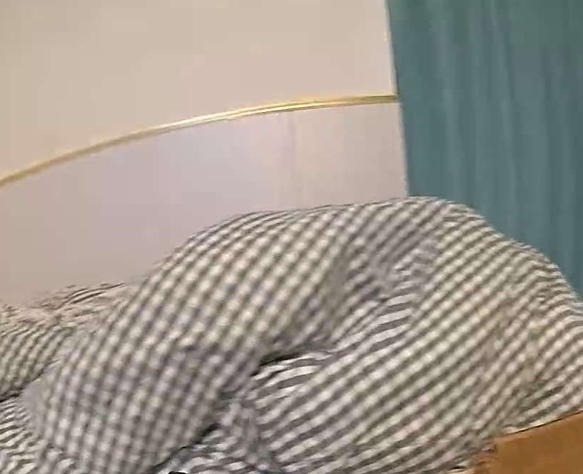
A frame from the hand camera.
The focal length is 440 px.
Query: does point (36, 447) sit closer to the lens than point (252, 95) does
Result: yes
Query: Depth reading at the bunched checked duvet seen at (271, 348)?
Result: 0.47m
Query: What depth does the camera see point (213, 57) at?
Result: 1.26m
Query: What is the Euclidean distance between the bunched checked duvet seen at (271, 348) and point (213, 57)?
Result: 1.06m
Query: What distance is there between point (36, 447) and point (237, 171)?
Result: 0.99m
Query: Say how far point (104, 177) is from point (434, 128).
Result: 1.05m
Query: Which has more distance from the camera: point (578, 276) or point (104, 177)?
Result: point (578, 276)
